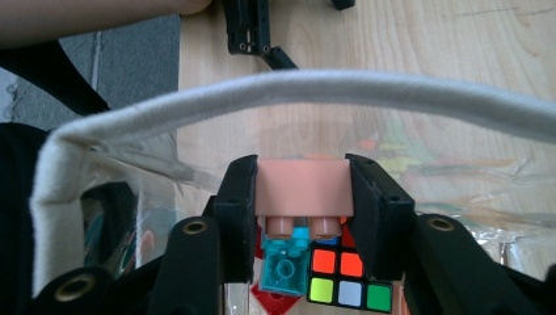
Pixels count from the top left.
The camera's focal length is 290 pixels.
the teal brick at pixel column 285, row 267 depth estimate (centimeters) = 20.5
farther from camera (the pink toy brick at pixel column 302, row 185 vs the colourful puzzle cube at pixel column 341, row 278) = colourful puzzle cube
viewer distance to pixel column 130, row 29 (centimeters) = 106.5
